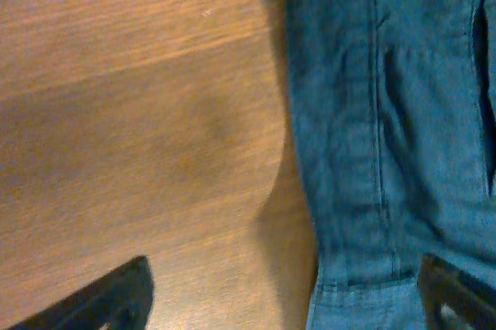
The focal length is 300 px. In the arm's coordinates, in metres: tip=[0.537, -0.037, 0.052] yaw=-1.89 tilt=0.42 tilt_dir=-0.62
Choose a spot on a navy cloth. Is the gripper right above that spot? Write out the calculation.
Navy cloth: pixel (436, 81)
Spot straight below the gripper: (270, 223)
Offset right in the image ≈ 0.087 m
Offset up in the image ≈ 0.076 m
Image right, in the arm's axes = (cos(yaw), sin(yaw)) = (cos(-1.89), sin(-1.89)) = (-0.314, -0.949)
Image up, in the arm's axes = (-sin(yaw), cos(yaw)) = (0.949, -0.314)
Move = offset right · image right + offset up · image up = 0.087 · (-0.314, -0.949) + 0.076 · (0.949, -0.314) = (0.045, -0.106) m
Goal = tip + move = (0.537, -0.037) + (0.045, -0.106) = (0.582, -0.143) m
Distance to move = √(0.045² + (-0.106)²) = 0.115 m
Lined up (within 0.02 m)? 0.115 ≥ 0.02, so no
